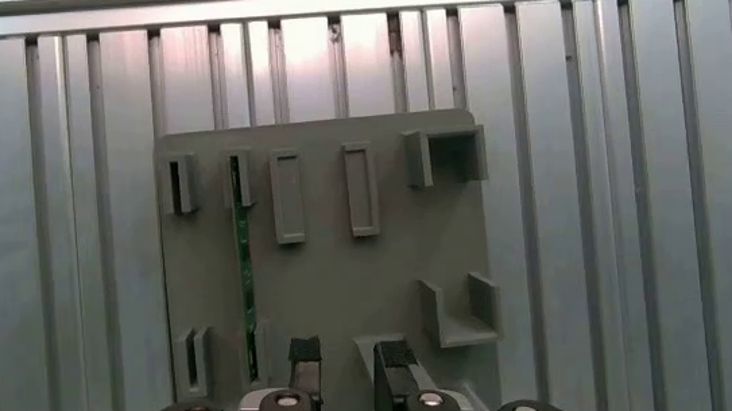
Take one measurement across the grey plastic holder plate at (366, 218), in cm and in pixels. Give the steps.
Physical size ≈ 20.0 cm
Edge pixels: (169, 304), (484, 275)
Size in the image = √((484 − 169)² + (304 − 275)²) = 316 px
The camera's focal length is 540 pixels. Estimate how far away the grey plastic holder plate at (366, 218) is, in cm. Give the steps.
Depth = focal length × physical size / size in the image = 540 × 20.0 / 316 = 34.2 cm
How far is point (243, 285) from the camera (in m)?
0.323
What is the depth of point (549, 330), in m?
0.353
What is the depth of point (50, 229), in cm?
34.4
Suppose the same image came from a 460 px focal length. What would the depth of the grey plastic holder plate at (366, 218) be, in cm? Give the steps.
Depth = focal length × physical size / size in the image = 460 × 20.0 / 316 = 29.1 cm
